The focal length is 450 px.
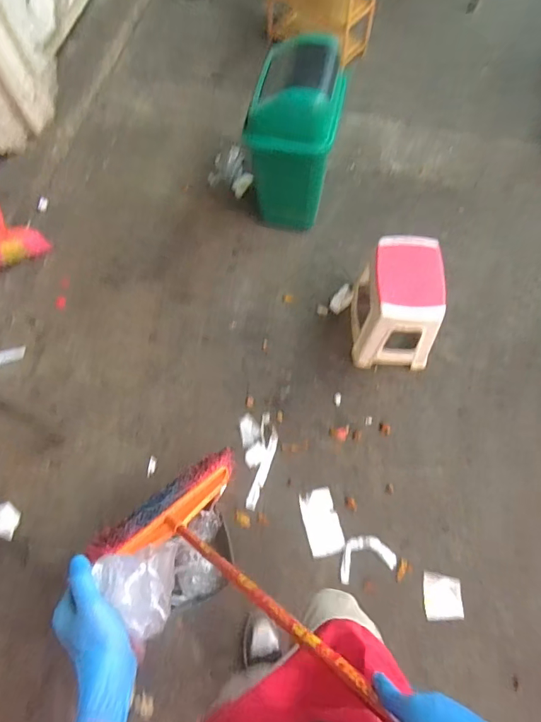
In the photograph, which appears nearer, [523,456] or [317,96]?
[317,96]

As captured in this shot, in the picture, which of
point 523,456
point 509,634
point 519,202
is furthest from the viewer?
point 519,202

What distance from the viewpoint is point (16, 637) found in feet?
4.359

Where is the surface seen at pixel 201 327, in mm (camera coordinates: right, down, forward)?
(-257, -123, 1688)

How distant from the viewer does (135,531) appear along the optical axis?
104.9cm

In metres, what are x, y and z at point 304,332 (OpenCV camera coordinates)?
(0.126, -0.103, 1.669)

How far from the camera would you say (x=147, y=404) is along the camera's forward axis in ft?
5.119

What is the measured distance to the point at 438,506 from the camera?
1416mm

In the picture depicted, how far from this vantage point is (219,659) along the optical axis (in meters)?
1.254

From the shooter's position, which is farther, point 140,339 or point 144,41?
point 144,41

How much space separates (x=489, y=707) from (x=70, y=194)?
2240 mm

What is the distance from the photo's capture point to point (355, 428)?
152.2 cm

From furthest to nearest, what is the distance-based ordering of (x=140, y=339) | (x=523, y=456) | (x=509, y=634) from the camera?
(x=140, y=339) > (x=523, y=456) > (x=509, y=634)

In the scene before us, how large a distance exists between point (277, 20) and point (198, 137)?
0.788m

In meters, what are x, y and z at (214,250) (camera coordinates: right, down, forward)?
(-0.226, -0.448, 1.836)

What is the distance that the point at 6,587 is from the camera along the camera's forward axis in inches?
53.52

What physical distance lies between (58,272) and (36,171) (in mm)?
460

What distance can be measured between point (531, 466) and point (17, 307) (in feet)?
6.350

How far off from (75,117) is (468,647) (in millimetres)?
2422

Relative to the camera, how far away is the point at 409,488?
1.439 m

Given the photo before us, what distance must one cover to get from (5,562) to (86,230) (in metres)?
1.243

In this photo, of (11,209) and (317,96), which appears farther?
(11,209)

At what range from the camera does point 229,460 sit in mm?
1189
